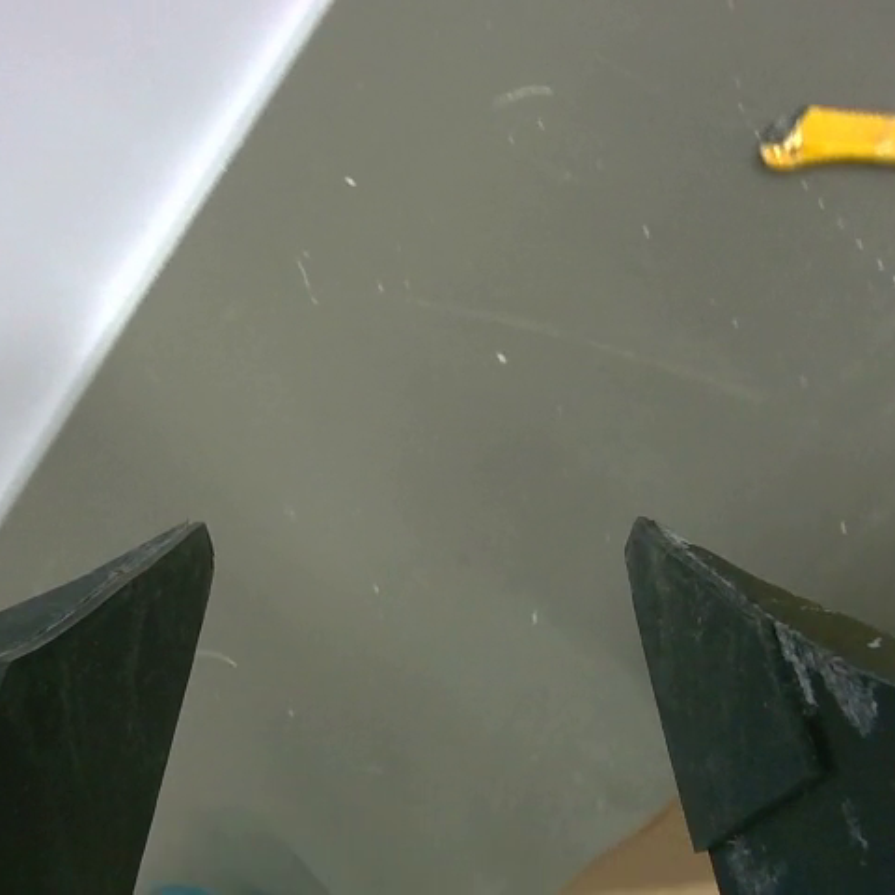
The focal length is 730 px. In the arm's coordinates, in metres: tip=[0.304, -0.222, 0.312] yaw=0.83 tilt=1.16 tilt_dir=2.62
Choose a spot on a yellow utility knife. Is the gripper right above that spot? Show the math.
Yellow utility knife: pixel (821, 135)
Spot straight below the gripper: (656, 593)
Gap right in the image: about 0.108 m
Gap up in the image: about 0.240 m
Image right, in the arm's axes = (cos(yaw), sin(yaw)) = (cos(0.83), sin(0.83)) = (0.675, 0.738)
Image up, in the arm's axes = (-sin(yaw), cos(yaw)) = (-0.738, 0.675)
Move = gap right * image right + gap up * image up = 0.108 * (0.675, 0.738) + 0.240 * (-0.738, 0.675) = (-0.104, 0.242) m
New position = tip + move = (0.304, -0.222) + (-0.104, 0.242) = (0.200, 0.020) m
Distance to move = sqrt((-0.104)^2 + 0.242^2) = 0.263 m
Lined up (within 0.02 m)? 0.263 >= 0.02, so no
